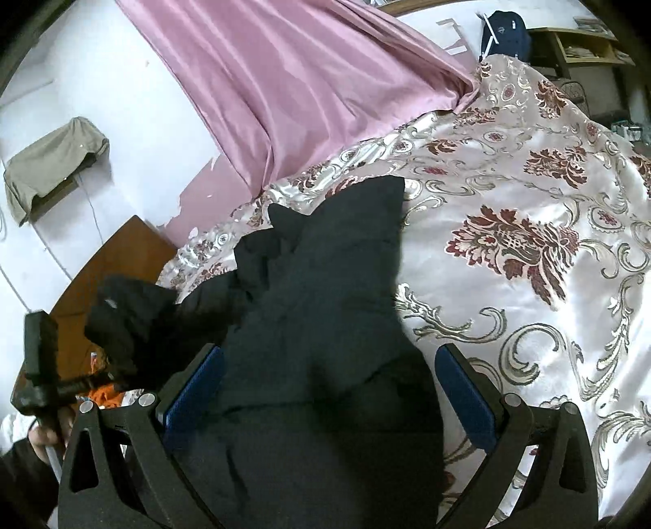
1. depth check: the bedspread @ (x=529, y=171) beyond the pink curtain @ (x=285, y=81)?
no
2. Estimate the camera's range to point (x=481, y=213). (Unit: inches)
9.3 in
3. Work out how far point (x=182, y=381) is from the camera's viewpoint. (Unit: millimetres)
76 mm
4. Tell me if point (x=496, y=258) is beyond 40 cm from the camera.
no
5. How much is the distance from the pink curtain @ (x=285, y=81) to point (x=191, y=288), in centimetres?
87.4 cm
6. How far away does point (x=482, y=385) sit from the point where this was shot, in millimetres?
71 mm
